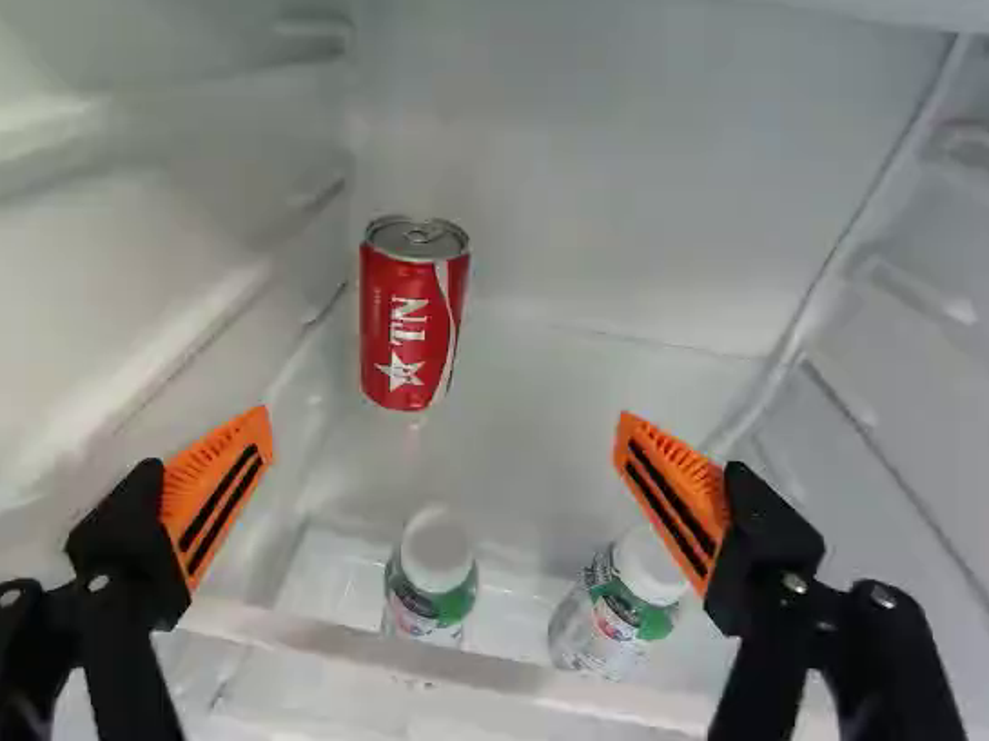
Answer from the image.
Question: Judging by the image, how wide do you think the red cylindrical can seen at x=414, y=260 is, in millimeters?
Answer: It's about 53mm across.

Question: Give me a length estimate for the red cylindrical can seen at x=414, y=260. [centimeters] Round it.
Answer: Maybe 11cm.

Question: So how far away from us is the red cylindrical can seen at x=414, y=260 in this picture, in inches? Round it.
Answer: The depth is 8in.

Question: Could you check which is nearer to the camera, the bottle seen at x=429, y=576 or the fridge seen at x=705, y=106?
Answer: the bottle

